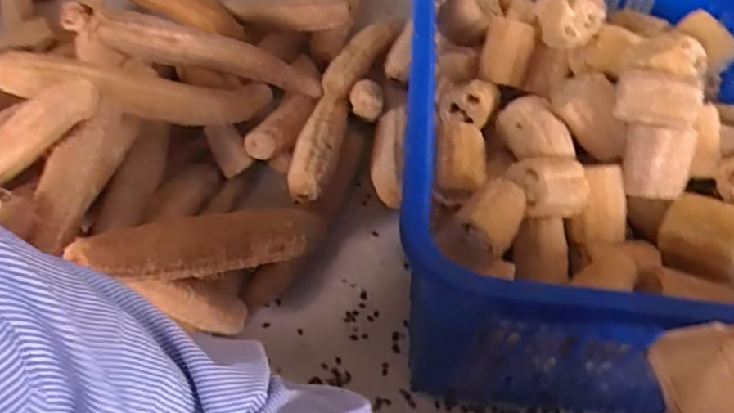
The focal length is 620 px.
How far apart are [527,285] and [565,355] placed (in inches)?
8.69

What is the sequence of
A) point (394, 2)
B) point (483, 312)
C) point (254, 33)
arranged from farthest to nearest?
point (394, 2)
point (254, 33)
point (483, 312)

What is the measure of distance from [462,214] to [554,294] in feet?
0.48

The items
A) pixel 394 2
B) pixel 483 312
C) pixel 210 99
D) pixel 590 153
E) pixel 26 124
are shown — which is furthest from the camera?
pixel 394 2

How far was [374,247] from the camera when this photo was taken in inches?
43.94

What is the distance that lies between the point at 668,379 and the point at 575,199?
0.35 m

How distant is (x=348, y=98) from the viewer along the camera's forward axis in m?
1.18

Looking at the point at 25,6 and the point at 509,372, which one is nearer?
the point at 509,372

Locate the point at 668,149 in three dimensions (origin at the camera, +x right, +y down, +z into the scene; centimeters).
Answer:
(38.2, -7.3, 79.2)

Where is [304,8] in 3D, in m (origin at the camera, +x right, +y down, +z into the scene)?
(-0.126, -0.402, 1.244)

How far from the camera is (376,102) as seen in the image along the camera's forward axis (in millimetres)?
1132

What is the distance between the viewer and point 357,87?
1163 mm

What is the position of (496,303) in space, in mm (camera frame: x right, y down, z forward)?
(126, 94, 619)

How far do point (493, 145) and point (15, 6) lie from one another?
4.180ft

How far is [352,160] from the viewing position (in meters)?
1.19

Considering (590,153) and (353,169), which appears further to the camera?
(353,169)

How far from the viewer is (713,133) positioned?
2.558 feet

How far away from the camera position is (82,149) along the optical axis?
82.3 cm

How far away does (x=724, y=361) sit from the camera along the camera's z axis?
44.1 centimetres

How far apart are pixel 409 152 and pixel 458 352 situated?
10.94 inches

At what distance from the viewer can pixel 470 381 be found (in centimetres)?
89.5

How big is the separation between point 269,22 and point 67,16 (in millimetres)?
447

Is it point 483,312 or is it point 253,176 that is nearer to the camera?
point 483,312
